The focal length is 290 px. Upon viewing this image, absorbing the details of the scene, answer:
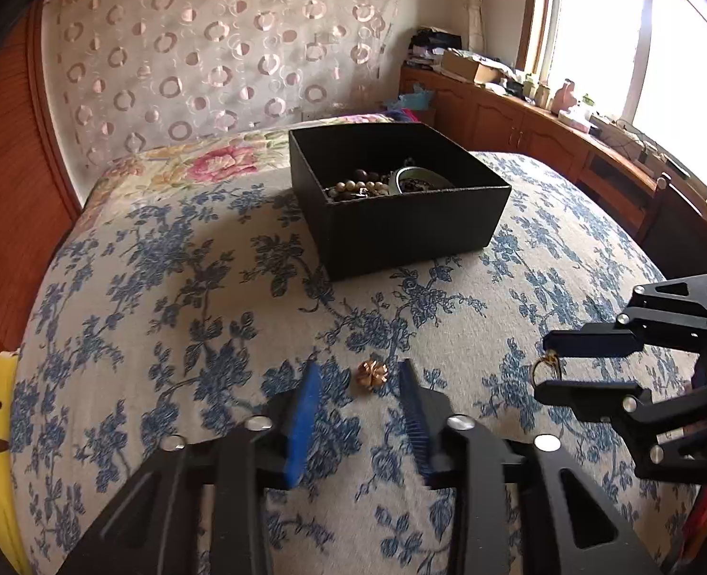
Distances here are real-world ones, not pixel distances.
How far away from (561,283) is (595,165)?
119.8cm

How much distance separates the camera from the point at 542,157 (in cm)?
108.9

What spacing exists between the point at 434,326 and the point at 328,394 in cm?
7.1

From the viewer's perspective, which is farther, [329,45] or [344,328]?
[329,45]

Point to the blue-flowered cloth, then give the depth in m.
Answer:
(193,304), 0.164 m

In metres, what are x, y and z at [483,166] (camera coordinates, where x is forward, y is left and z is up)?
(0.188, -0.095, 0.090)

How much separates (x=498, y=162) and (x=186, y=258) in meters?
0.385

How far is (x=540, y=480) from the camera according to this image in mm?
49

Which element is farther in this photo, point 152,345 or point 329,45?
point 329,45

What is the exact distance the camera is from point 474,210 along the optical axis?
172 millimetres

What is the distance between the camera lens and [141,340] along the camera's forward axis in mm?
144

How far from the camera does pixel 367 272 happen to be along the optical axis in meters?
0.184

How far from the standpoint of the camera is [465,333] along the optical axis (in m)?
0.159

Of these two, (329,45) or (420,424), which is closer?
(420,424)

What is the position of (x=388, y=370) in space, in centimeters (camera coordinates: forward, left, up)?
(14.2, -1.8, -4.2)

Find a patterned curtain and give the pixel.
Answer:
(193, 66)

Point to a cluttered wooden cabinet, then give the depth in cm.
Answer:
[550, 128], 97.5 cm

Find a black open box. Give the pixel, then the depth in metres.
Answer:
[407, 219], 0.160 metres

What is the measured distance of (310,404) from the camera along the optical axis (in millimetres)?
90

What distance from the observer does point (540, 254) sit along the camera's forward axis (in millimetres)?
213

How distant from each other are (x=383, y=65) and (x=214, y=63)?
116.7cm
